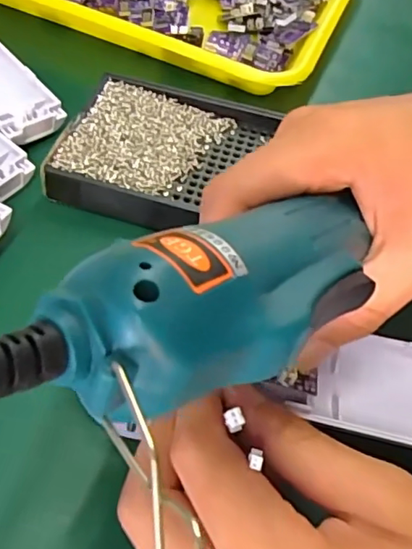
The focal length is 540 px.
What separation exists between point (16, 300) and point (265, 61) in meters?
0.225

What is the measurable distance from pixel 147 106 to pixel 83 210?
7.3 cm

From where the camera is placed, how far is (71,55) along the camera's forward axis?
1.224 ft

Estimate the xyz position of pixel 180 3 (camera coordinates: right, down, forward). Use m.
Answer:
(-0.018, -0.201, 0.377)

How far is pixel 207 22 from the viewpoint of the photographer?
0.395 metres

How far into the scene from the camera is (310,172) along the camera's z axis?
17.9 cm

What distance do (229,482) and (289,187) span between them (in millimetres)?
91

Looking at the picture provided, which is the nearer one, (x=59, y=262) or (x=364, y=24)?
(x=59, y=262)

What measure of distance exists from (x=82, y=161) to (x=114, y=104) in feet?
0.155

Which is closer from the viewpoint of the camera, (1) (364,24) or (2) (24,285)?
(2) (24,285)

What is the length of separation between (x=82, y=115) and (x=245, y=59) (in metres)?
0.123

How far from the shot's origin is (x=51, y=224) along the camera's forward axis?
0.278m

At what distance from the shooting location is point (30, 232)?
27.4 centimetres

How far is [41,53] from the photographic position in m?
0.374

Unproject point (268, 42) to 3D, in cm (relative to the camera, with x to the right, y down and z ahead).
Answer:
(4.4, -16.2, 36.2)

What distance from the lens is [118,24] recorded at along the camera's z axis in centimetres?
33.7

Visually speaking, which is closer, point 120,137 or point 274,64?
point 120,137

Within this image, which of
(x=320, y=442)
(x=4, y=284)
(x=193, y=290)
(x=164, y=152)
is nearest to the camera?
(x=193, y=290)

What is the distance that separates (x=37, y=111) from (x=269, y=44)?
0.167 meters

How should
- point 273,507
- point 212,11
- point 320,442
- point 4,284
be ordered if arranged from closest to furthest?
point 273,507 → point 320,442 → point 4,284 → point 212,11

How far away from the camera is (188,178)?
0.289 meters

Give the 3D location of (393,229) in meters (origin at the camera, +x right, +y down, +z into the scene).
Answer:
(0.064, -0.016, 0.190)

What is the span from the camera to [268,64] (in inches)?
13.92
